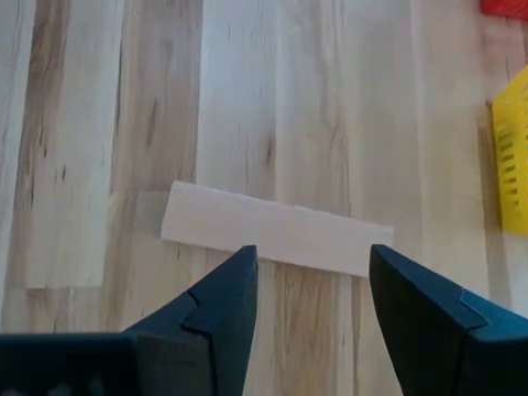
Am I to the right of the pale wood bar at pixel (275,239), meaning I should slide left?
Answer:
Yep.
How far ahead of the fingertips, along the approach axis, is the pale wood bar at pixel (275,239), in mm? No need to be exact.
Answer:
75 millimetres.
